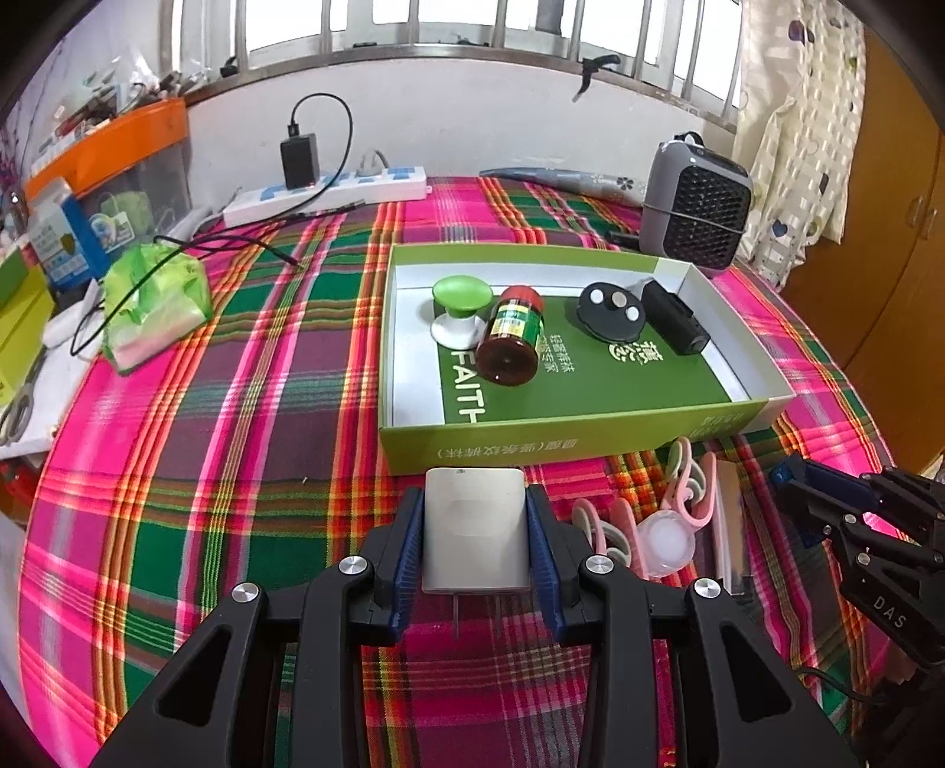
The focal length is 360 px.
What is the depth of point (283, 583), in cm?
11.9
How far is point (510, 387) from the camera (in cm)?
18.9
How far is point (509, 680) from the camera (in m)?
0.10
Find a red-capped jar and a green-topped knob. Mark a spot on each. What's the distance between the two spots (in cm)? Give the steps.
Red-capped jar: pixel (511, 337), depth ≈ 16.9 cm
Green-topped knob: pixel (461, 311), depth ≈ 18.9 cm
Offset across the image ≈ 3.0 cm
Depth offset = 18.9 - 16.9 = 2.0 cm
Total distance = √(offset across the image² + depth offset²) = √(3.0² + 2.0²) = 3.6 cm
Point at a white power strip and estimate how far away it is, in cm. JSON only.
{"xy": [331, 195], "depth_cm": 34.4}
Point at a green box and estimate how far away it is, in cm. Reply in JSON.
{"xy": [567, 435], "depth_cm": 14.4}
